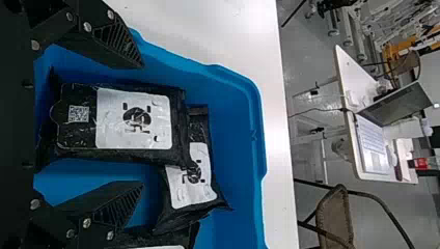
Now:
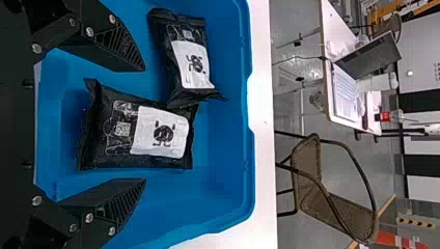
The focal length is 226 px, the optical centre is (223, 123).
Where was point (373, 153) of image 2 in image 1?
[406, 194]
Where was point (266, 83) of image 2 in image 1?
[284, 159]
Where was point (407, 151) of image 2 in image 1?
out of view
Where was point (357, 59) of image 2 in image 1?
[382, 108]
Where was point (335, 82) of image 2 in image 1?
[360, 134]
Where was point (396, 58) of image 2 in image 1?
[426, 104]
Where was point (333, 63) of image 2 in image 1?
[356, 114]
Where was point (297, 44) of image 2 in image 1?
[314, 92]
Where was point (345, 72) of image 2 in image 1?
[369, 121]
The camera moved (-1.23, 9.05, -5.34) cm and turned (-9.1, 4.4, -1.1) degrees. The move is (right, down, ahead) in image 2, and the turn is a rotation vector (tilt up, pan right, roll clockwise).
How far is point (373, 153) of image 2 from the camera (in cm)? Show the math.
Same point in image 1: (406, 194)
Lens distortion: small
With the camera's turn undone = (406, 194) rotated by (9.1, -4.4, 1.1) degrees = (372, 156)
Shift in y = 156 - 153 = 3 px, too small to triangulate
Depth ≈ 492.9 cm
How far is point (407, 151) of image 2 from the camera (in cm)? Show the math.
Same point in image 1: out of view, so can't triangulate
Depth ≈ 686.4 cm
